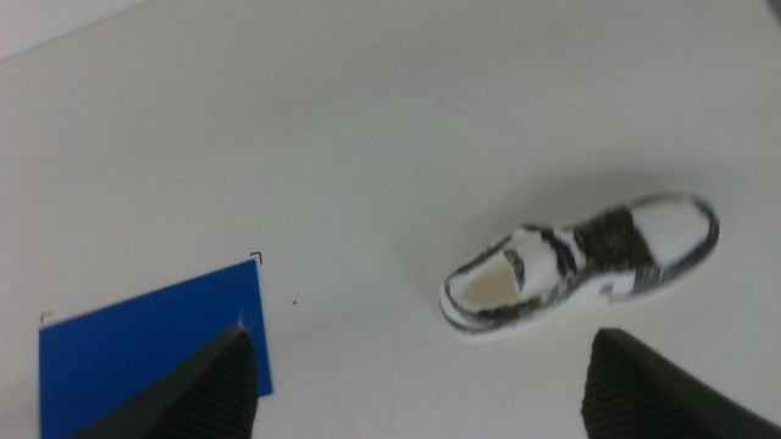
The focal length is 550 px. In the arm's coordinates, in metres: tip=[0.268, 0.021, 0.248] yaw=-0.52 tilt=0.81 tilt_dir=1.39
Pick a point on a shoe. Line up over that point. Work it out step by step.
Shoe: at (574, 264)
Where the gripper would land: (534, 427)
Gap right in the picture ~ 0.034 m
Gap up in the picture ~ 0.075 m
Picture right, in the arm's axes = (cos(yaw), sin(yaw)) = (cos(-0.52), sin(-0.52)) = (0.868, -0.497)
Picture up, in the arm's axes = (-sin(yaw), cos(yaw)) = (0.497, 0.868)
Move = gap right * picture right + gap up * picture up = 0.034 * (0.868, -0.497) + 0.075 * (0.497, 0.868) = (0.067, 0.048) m
Goal = tip + move = (0.268, 0.021) + (0.067, 0.048) = (0.335, 0.069) m
Distance to move = sqrt(0.067**2 + 0.048**2) = 0.082 m
Lined up to begin with (within 0.02 m)? 0.082 >= 0.02, so no
